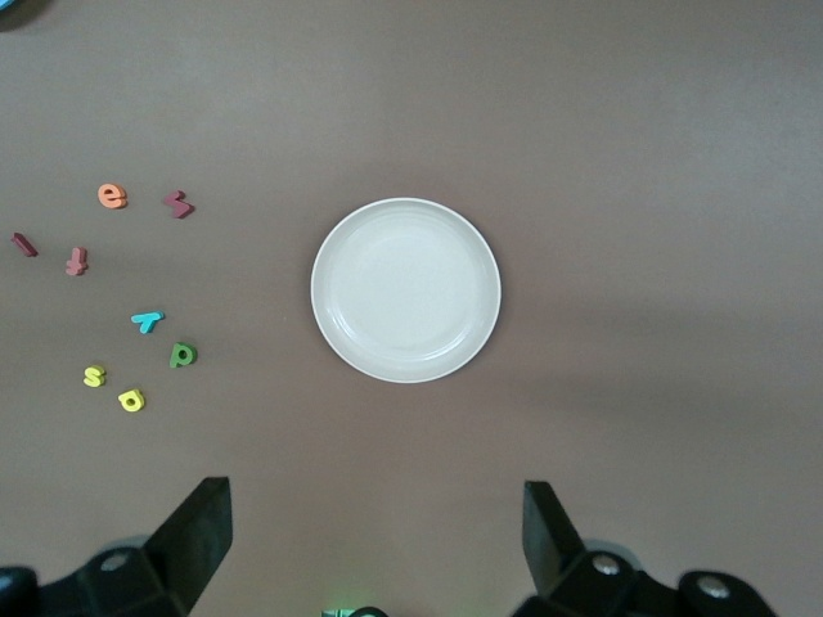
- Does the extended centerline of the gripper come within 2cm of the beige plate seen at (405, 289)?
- No
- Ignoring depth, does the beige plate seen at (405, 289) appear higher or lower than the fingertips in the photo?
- Higher
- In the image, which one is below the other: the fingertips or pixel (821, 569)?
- Pixel (821, 569)
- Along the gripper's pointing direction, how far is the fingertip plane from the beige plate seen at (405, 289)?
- 383mm
